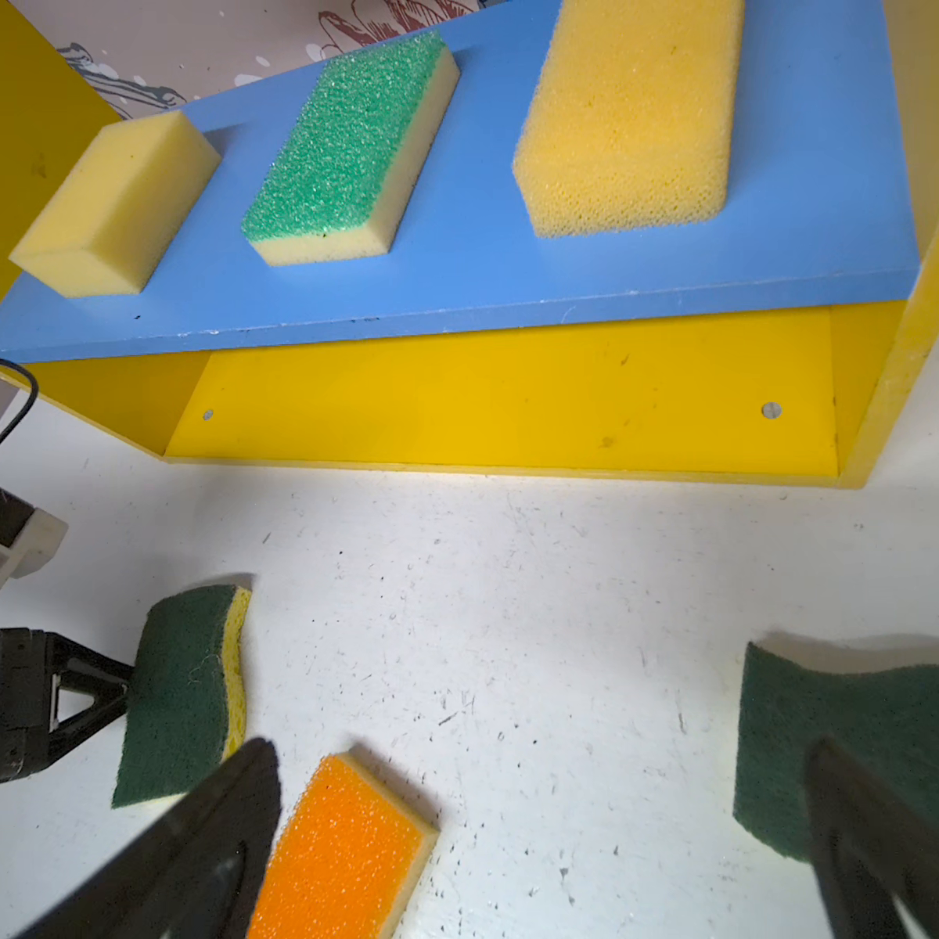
### Viewing this photo on a small screen that starts at the top and scrolls down, which of the wavy dark-green-on-yellow sponge at <185, 696> or the orange-topped sponge at <352, 849> comes into view first?
Options: the orange-topped sponge | the wavy dark-green-on-yellow sponge
the wavy dark-green-on-yellow sponge

### Would the wavy dark-green-on-yellow sponge at <185, 696> need a longer hook than the green-topped sponge at <332, 200> to pull it in to the camera?
Options: yes | no
yes

### A cursor meant for the green-topped sponge at <332, 200> was placed on the wavy dark-green-on-yellow sponge at <185, 696> by mistake. Which direction, as seen in this photo, corrects it: right or left?
Options: left | right
right

### If I tell a helper to swap the orange-topped sponge at <352, 849> with the wavy dark-green-on-yellow sponge at <185, 696>, in which direction would they carry the orange-topped sponge at <352, 849> across the image, left or right?
Options: left | right
left

